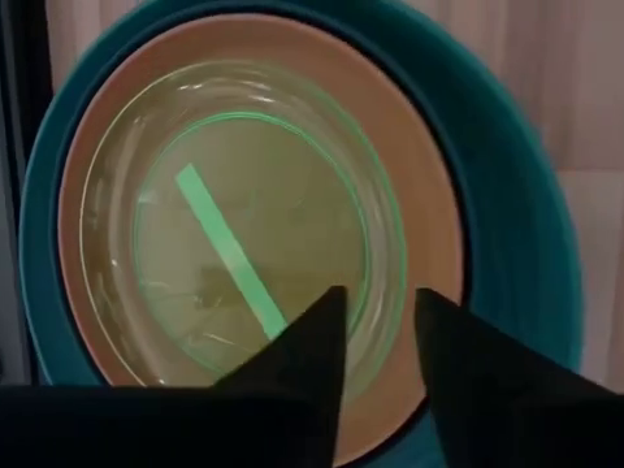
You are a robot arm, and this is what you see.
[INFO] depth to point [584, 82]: 147 millimeters
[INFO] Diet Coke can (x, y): no Diet Coke can in view
